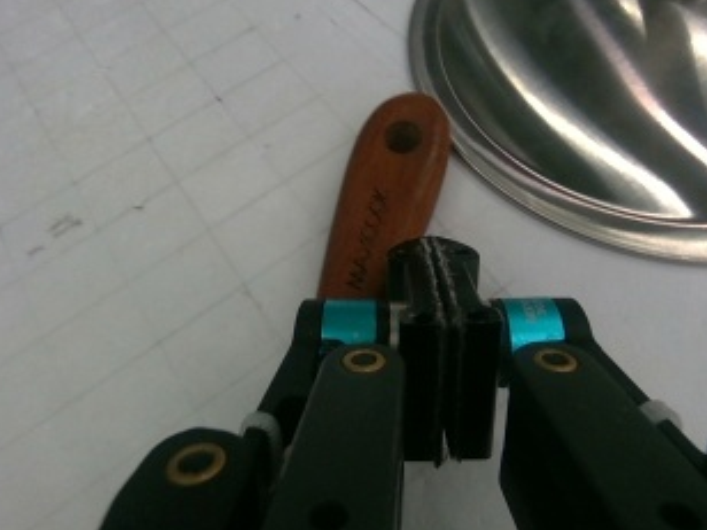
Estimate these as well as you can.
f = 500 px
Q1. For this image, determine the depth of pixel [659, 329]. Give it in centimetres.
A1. 10.7

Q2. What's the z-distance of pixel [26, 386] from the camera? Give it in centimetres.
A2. 12.1

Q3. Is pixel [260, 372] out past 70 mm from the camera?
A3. yes

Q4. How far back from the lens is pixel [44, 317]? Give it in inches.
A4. 5.0

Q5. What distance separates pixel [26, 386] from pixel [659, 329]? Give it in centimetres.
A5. 14.6

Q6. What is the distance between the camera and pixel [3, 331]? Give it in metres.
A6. 0.128

